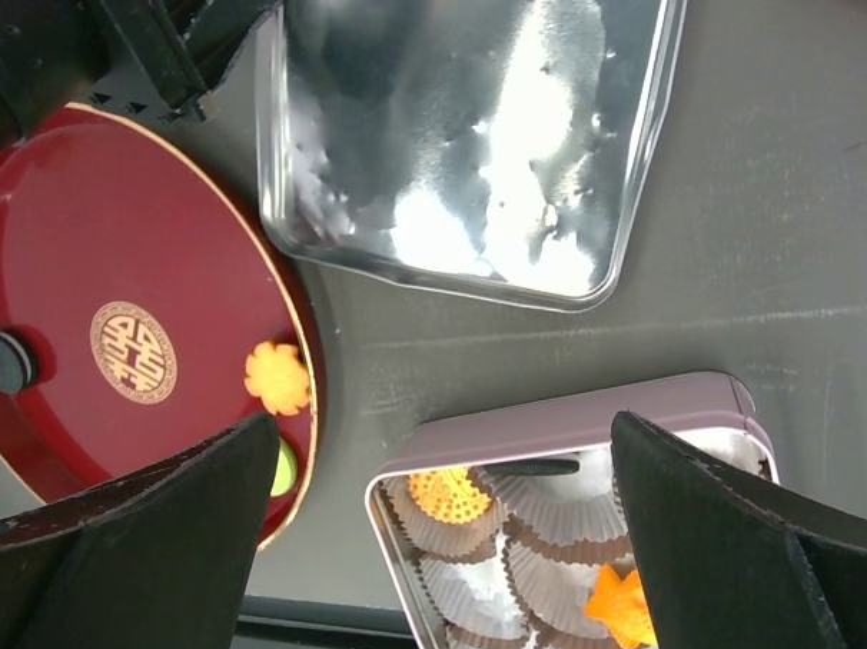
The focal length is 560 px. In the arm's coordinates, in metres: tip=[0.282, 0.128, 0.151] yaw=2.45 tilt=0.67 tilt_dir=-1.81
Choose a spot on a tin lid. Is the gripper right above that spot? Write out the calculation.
Tin lid: at (140, 289)
Where the gripper would land: (539, 315)
Error right in the image ~ -0.246 m
Error up in the image ~ -0.002 m
Image right, in the arm's axes = (cos(yaw), sin(yaw)) = (cos(2.45), sin(2.45)) = (-0.770, 0.638)
Image up, in the arm's axes = (-sin(yaw), cos(yaw)) = (-0.638, -0.770)
Move = error right * image right + error up * image up = -0.246 * (-0.770, 0.638) + (-0.002) * (-0.638, -0.770) = (0.191, -0.155) m
New position = tip + move = (0.282, 0.128) + (0.191, -0.155) = (0.473, -0.027) m
Length of the move = sqrt(0.191**2 + (-0.155)**2) = 0.246 m
Lined up (within 0.02 m)? 0.246 >= 0.02, so no
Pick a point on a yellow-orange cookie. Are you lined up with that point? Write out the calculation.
Yellow-orange cookie: at (444, 493)
Where the gripper would land: (539, 315)
Error right in the image ~ -0.043 m
Error up in the image ~ -0.100 m
Image right, in the arm's axes = (cos(yaw), sin(yaw)) = (cos(2.45), sin(2.45)) = (-0.770, 0.638)
Image up, in the arm's axes = (-sin(yaw), cos(yaw)) = (-0.638, -0.770)
Move = error right * image right + error up * image up = -0.043 * (-0.770, 0.638) + (-0.100) * (-0.638, -0.770) = (0.097, 0.050) m
New position = tip + move = (0.282, 0.128) + (0.097, 0.050) = (0.379, 0.178) m
Length of the move = sqrt(0.097**2 + 0.050**2) = 0.109 m
Lined up (within 0.02 m)? 0.109 >= 0.02, so no
